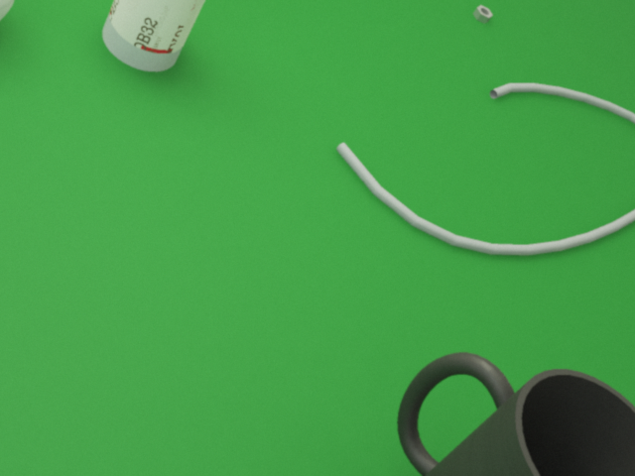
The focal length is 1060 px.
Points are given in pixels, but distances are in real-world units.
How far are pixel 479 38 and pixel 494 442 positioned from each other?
476 millimetres

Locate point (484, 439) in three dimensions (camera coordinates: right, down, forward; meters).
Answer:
(0.070, 0.084, 0.441)

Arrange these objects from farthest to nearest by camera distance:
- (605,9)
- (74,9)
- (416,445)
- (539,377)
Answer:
(605,9) > (74,9) > (416,445) > (539,377)

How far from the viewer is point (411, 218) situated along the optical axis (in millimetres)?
651

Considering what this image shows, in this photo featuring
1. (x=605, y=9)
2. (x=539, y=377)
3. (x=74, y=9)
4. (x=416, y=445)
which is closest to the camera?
(x=539, y=377)

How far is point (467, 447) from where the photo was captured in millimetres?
454

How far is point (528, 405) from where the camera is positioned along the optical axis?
47.0cm

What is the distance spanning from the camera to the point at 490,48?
83.6 cm

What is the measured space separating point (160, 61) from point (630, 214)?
0.356 meters

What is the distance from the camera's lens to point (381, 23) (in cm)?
78.7

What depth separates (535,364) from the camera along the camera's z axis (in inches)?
24.63

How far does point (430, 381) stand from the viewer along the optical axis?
482mm

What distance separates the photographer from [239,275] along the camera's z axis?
0.565 meters

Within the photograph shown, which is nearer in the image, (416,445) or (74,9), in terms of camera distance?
(416,445)

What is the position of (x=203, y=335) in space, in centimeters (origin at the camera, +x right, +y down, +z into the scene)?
(-5.7, 4.9, 52.9)

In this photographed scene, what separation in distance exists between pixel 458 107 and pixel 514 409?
37.2 centimetres

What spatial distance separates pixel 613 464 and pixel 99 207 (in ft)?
0.929

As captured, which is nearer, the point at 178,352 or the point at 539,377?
the point at 539,377

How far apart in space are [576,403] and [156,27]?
0.318 meters

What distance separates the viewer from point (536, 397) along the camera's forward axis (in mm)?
465

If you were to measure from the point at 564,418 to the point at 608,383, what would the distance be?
179 mm

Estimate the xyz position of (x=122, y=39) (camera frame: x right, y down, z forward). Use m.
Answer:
(-0.114, -0.117, 0.622)
